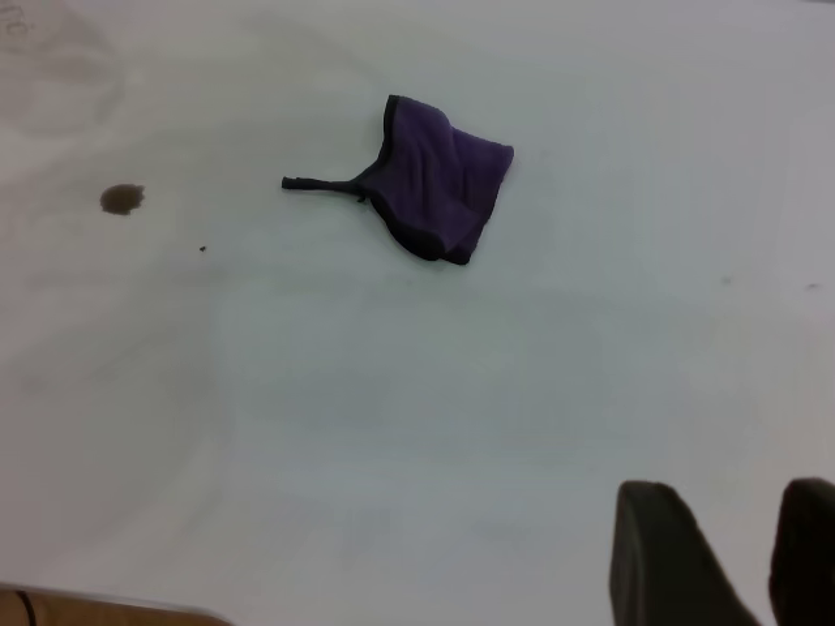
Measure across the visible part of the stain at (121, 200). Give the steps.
Real size ≈ 3.2 cm
Opposite edges: (101, 200), (142, 200)
Size in pixels = 142 − 101 = 41 px
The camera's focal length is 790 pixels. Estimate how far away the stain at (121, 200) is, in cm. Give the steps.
Depth = focal length × real size ÷ size in pixels = 790 × 3.2 ÷ 41 = 61.7 cm
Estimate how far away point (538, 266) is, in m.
0.580
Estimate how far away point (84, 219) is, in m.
0.605
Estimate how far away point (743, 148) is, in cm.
63.9
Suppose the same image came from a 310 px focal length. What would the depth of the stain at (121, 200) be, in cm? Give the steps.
Depth = focal length × real size ÷ size in pixels = 310 × 3.2 ÷ 41 = 24.2 cm
